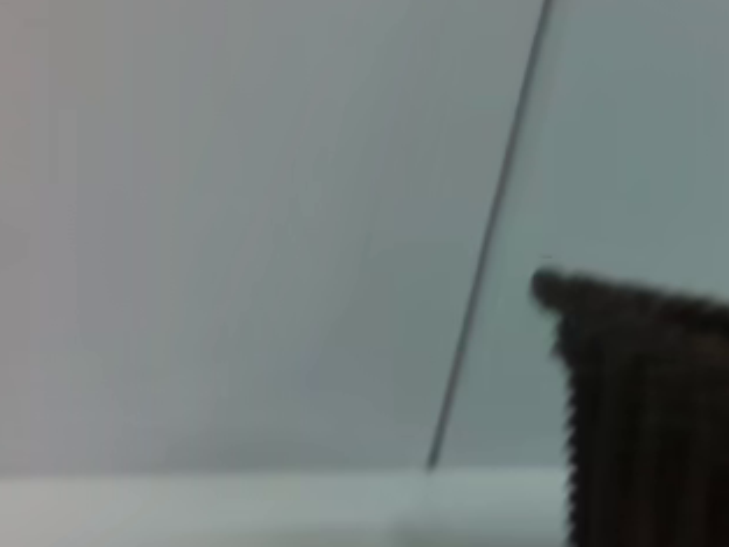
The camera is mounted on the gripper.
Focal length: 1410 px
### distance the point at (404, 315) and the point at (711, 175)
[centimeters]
13.9 centimeters

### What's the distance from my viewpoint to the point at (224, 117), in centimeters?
46.9 centimeters

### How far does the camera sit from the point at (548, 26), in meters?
0.508 meters

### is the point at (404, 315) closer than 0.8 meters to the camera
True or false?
True

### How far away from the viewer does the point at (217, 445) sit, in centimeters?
51.1 centimeters

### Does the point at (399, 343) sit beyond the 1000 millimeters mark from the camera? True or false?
False

